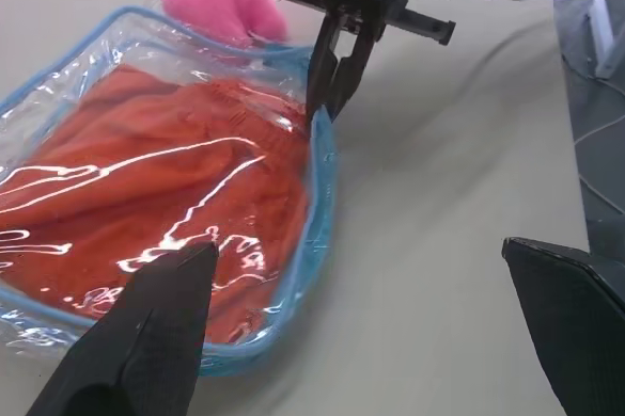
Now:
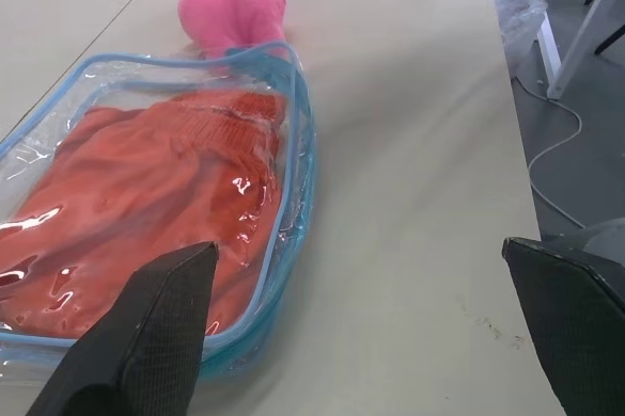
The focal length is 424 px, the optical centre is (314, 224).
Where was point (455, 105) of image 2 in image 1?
[502, 78]
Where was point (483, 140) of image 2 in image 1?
[529, 113]
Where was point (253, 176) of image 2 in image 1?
moved
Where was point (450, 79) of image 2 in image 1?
[498, 52]
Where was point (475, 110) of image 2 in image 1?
[523, 84]
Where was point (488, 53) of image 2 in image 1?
[539, 27]
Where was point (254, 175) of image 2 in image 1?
moved
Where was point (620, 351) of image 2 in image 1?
on the gripper
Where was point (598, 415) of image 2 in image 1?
on the gripper
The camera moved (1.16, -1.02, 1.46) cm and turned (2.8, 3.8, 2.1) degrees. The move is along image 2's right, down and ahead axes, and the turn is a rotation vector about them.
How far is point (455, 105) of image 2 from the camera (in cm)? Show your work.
Match in image 1: (502, 78)
Lens distortion: small
Without the rotation = (502, 78) rotated by (-2.8, -3.8, -2.1) degrees = (462, 98)
Shift in x = 462 - 455 = 7 px, too small to triangulate
Depth ≈ 35.4 cm
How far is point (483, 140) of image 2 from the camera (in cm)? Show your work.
Match in image 1: (529, 113)
Lens distortion: small
Without the rotation = (529, 113) rotated by (-2.8, -3.8, -2.1) degrees = (489, 131)
Shift in y = 131 - 140 = -9 px, too small to triangulate
Depth ≈ 32.7 cm
